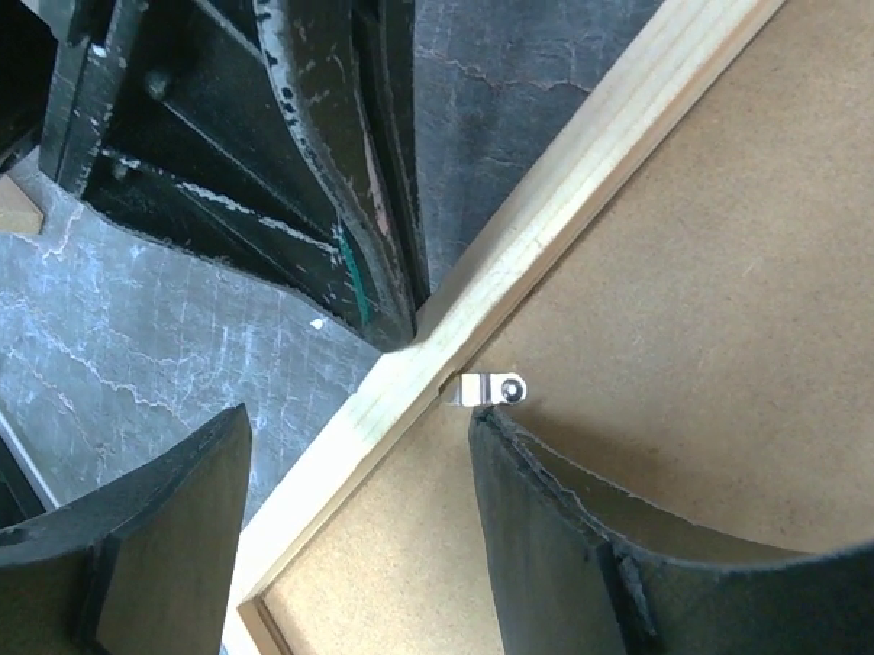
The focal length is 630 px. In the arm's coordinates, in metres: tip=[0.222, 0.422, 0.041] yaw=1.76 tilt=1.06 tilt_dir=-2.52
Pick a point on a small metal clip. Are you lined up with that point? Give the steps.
Small metal clip: at (483, 390)
Where the gripper would land if lowered straight down: (390, 417)
Offset right in the picture ≈ 0.022 m
Offset up in the picture ≈ 0.007 m
Picture right, in the arm's axes = (cos(yaw), sin(yaw)) = (cos(1.76), sin(1.76)) = (-0.188, 0.982)
Picture up, in the arm's axes = (-sin(yaw), cos(yaw)) = (-0.982, -0.188)
Move = offset right × picture right + offset up × picture up = 0.022 × (-0.188, 0.982) + 0.007 × (-0.982, -0.188) = (-0.011, 0.020) m
New position = tip + move = (0.222, 0.422) + (-0.011, 0.020) = (0.211, 0.442) m
Distance to move = √((-0.011)² + 0.020²) = 0.023 m
Lined up (within 0.02 m)? 0.023 ≥ 0.02, so no
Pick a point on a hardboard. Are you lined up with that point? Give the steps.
Hardboard: at (742, 344)
Where the gripper would land if lowered straight down: (390, 417)
Offset right in the picture ≈ 0.078 m
Offset up in the picture ≈ 0.017 m
Picture right, in the arm's axes = (cos(yaw), sin(yaw)) = (cos(1.76), sin(1.76)) = (-0.188, 0.982)
Picture up, in the arm's axes = (-sin(yaw), cos(yaw)) = (-0.982, -0.188)
Move = offset right × picture right + offset up × picture up = 0.078 × (-0.188, 0.982) + 0.017 × (-0.982, -0.188) = (-0.031, 0.073) m
New position = tip + move = (0.222, 0.422) + (-0.031, 0.073) = (0.191, 0.495) m
Distance to move = √((-0.031)² + 0.073²) = 0.079 m
Lined up (within 0.02 m)? 0.079 ≥ 0.02, so no
